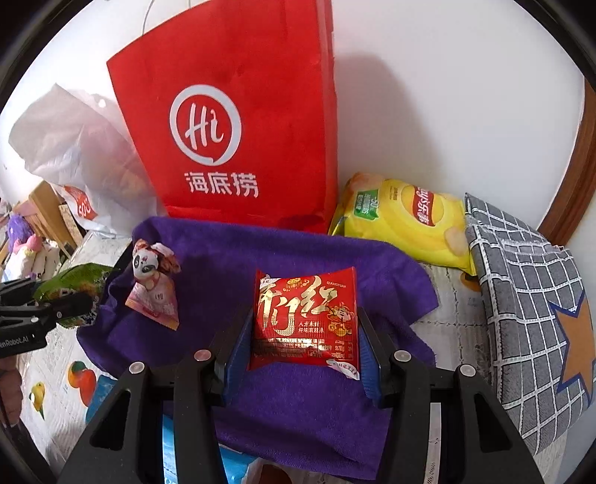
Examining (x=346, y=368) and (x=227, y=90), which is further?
(x=227, y=90)

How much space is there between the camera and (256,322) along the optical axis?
10.4 cm

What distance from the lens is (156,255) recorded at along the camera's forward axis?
19.7 centimetres

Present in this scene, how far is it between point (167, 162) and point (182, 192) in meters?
0.044

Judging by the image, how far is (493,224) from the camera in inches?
9.37

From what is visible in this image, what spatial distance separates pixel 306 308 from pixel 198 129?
183mm

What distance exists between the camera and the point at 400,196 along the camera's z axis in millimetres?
251

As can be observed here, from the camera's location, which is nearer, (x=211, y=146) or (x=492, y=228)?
(x=211, y=146)

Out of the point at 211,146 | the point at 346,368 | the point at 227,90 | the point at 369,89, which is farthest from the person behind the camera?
the point at 369,89

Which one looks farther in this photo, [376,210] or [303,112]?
[376,210]

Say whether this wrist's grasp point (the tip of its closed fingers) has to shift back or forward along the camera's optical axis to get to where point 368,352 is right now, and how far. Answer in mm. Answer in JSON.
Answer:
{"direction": "back", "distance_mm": 47}

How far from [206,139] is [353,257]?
0.604ft

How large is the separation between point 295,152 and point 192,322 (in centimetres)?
19.3

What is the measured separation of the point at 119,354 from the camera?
0.179m

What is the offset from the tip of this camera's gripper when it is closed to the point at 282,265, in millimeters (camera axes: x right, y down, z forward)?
(-23, -24, 119)

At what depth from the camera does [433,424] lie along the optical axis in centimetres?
13.2

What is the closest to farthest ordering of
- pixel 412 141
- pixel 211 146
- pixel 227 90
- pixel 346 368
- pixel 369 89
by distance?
pixel 346 368
pixel 227 90
pixel 211 146
pixel 369 89
pixel 412 141

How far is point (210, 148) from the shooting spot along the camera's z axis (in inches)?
7.36

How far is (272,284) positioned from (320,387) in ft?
0.370

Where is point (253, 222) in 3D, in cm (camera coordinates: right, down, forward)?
(-5.5, -3.5, 24.8)

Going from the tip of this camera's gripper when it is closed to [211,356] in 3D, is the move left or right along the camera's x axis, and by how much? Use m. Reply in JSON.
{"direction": "left", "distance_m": 0.035}

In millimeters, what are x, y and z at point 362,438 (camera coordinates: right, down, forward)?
(41, 126, 116)

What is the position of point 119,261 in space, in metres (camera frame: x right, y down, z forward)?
(-0.244, 0.010, 0.234)

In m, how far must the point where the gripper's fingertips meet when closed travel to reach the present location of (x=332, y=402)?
0.089

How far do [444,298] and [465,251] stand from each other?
62mm

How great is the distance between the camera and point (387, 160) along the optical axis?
28.0 centimetres

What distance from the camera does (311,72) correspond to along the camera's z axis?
11.8 cm
